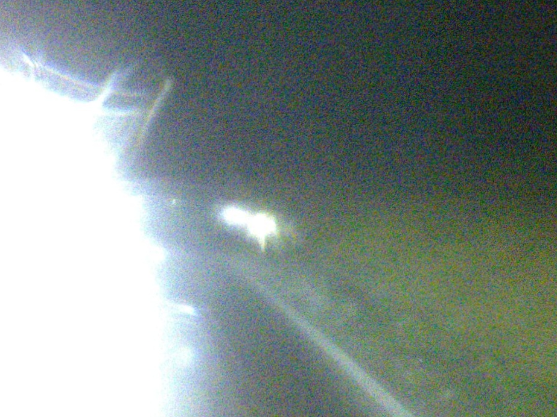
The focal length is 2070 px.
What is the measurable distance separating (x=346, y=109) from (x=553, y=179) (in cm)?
4702

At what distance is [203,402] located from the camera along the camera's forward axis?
1399 centimetres

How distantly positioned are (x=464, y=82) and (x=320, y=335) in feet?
72.7

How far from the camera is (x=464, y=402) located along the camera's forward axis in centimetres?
1400

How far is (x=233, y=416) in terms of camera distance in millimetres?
13163

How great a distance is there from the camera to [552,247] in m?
23.5

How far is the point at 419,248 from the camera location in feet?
105

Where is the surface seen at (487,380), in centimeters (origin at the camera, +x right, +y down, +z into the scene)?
(160, 130, 1583)

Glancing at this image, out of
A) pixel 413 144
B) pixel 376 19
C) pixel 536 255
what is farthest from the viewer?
pixel 376 19

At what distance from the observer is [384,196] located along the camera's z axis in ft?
137

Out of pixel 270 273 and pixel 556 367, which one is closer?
pixel 556 367

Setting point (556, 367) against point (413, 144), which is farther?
point (413, 144)

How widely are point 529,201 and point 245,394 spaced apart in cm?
1394

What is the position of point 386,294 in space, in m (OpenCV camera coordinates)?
(1.39, 1.10, 26.64)

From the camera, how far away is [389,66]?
53386 millimetres

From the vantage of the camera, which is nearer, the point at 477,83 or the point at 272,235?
the point at 272,235

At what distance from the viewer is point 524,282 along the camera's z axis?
75.8 ft

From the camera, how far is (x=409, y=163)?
41121mm

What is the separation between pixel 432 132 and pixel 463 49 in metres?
7.80

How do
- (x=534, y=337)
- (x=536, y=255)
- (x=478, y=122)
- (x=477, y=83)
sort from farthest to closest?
1. (x=477, y=83)
2. (x=478, y=122)
3. (x=536, y=255)
4. (x=534, y=337)

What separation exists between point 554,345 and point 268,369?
2614mm

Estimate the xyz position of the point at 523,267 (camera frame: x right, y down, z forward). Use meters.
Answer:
(2.77, 0.67, 23.52)

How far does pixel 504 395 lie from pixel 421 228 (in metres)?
18.6
